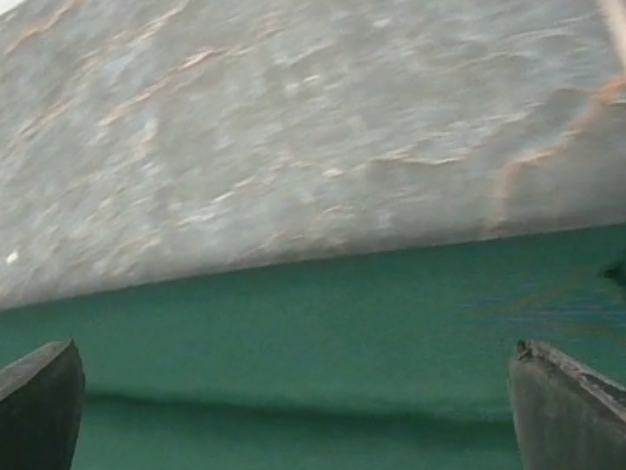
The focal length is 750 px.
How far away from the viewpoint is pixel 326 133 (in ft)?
0.902

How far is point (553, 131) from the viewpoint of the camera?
0.743ft

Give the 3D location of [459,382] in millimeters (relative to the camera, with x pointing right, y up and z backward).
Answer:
(45, -45, -231)

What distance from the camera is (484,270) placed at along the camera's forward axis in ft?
0.742

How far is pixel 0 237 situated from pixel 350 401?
239 millimetres

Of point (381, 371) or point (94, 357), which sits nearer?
point (381, 371)

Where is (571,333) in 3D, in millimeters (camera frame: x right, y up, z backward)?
(71, -27, -208)

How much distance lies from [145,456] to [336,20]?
189 mm

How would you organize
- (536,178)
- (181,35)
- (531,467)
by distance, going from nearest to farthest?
(531,467)
(536,178)
(181,35)

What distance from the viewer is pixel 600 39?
0.714 feet

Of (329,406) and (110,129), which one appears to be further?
(110,129)

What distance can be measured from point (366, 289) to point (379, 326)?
0.54 inches

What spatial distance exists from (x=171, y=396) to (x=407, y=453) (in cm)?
10.9

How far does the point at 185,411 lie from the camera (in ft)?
0.991

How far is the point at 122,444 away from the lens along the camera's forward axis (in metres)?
0.314

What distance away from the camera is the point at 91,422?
32.5 centimetres

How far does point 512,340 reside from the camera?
8.62 inches

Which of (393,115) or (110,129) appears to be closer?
(393,115)

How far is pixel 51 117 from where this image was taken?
372 millimetres

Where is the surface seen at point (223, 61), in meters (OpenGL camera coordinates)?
(-0.036, 0.069, -0.303)

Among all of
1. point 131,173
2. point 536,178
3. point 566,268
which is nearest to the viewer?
point 566,268

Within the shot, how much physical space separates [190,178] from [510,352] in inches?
6.20
